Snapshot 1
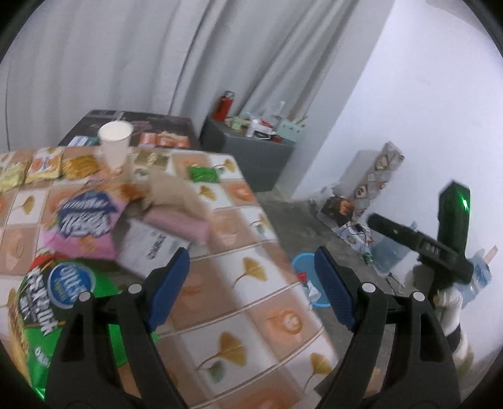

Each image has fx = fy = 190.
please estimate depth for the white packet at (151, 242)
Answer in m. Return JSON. {"estimate_m": 0.229}
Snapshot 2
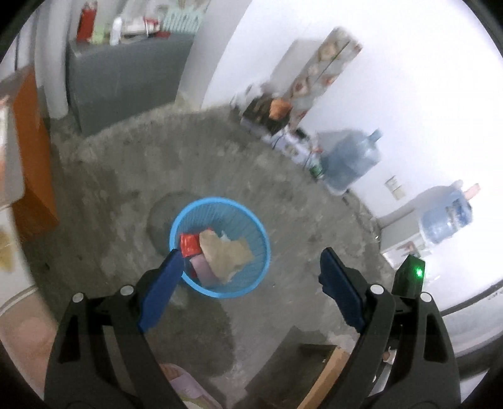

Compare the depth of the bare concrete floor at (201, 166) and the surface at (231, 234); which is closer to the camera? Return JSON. {"estimate": "surface at (231, 234)"}
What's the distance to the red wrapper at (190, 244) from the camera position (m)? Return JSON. {"estimate_m": 0.490}
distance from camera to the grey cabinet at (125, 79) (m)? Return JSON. {"estimate_m": 0.540}
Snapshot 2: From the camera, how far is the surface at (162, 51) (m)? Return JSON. {"estimate_m": 0.569}
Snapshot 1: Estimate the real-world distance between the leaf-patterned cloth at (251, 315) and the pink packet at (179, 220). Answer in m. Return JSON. {"estimate_m": 0.175}
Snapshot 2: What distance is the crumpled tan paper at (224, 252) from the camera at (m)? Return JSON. {"estimate_m": 0.518}
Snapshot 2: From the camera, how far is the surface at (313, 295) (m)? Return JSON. {"estimate_m": 0.735}
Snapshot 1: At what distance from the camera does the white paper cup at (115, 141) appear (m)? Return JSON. {"estimate_m": 0.287}
